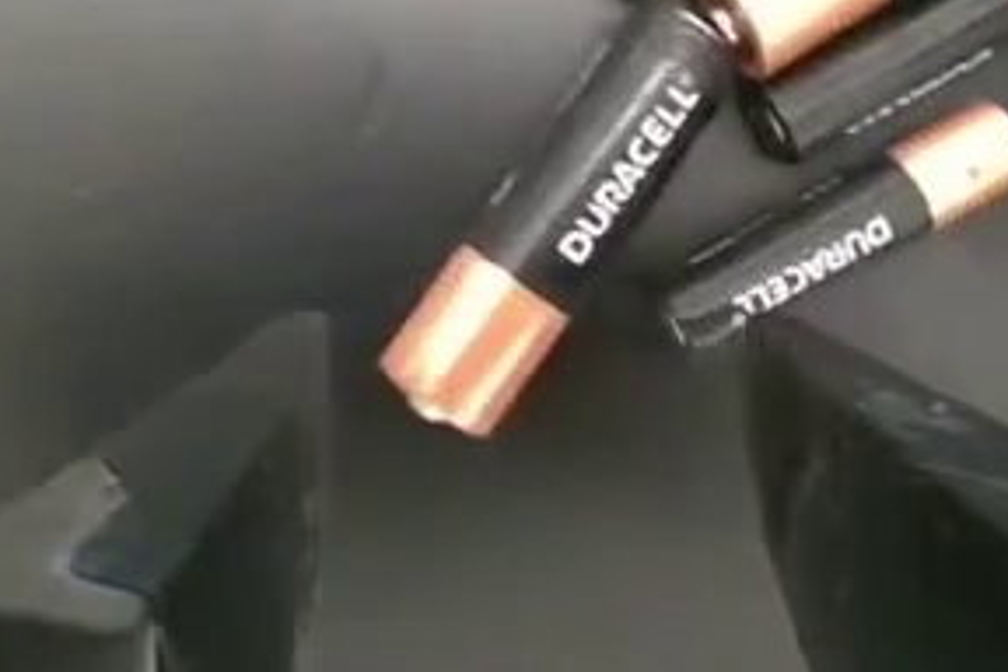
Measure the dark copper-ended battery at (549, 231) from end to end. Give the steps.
Physical span ≈ 5.4 cm
Edge pixels: (424, 411), (700, 15)
Apparent span = sqrt((700 - 424)^2 + (411 - 15)^2) = 483 px
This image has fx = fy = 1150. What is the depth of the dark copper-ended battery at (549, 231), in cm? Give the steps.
Distance from the camera = focal length * physical span / apparent span = 1150 * 5.4 / 483 = 12.9 cm
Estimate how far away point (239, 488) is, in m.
0.076
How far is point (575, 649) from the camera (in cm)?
13.7
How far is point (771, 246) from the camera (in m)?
0.134
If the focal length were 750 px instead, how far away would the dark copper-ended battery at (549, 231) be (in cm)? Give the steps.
Distance from the camera = focal length * physical span / apparent span = 750 * 5.4 / 483 = 8.4 cm
